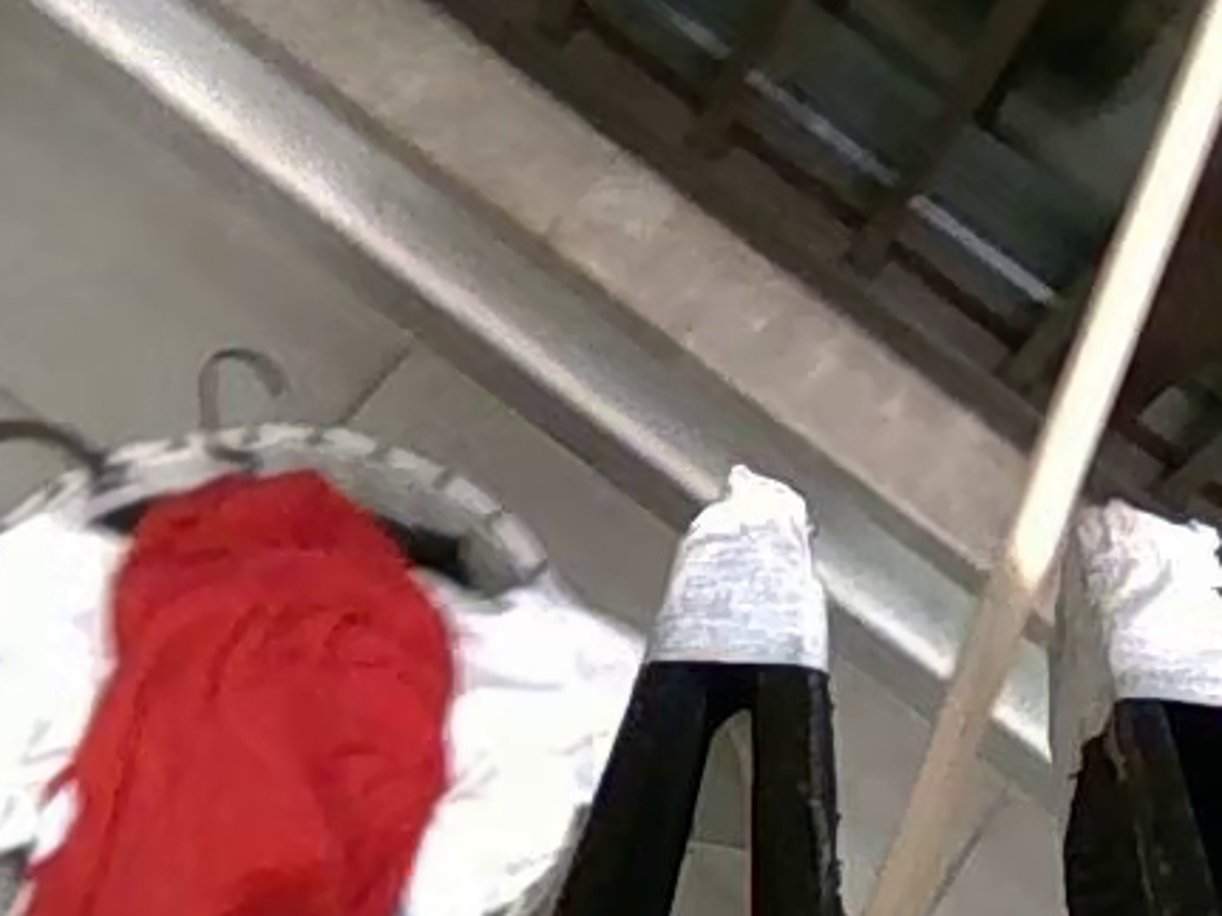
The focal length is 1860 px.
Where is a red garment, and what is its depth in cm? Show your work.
Position in the image: (265, 744)
Opposite edges: (69, 778), (404, 886)
Size in pixels = √((404 - 69)² + (886 - 778)²) = 352 px
Actual size ≈ 19.4 cm
Distance from the camera = focal length × actual size / size in pixels = 1860 × 19.4 / 352 = 102.5 cm
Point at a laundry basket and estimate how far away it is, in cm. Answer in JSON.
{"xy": [415, 494], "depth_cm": 116.0}
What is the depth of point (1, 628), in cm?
106.9
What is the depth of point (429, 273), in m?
1.48
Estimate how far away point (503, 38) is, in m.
1.30
